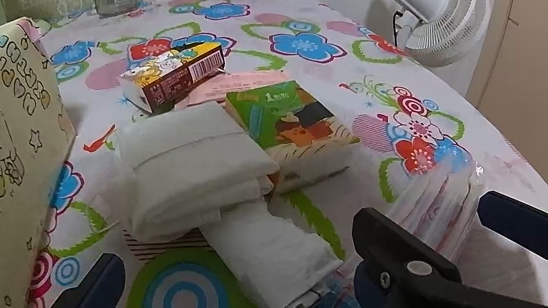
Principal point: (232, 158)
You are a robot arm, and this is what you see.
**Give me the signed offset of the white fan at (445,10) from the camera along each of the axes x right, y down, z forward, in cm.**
(47.7, -37.3, 50.7)

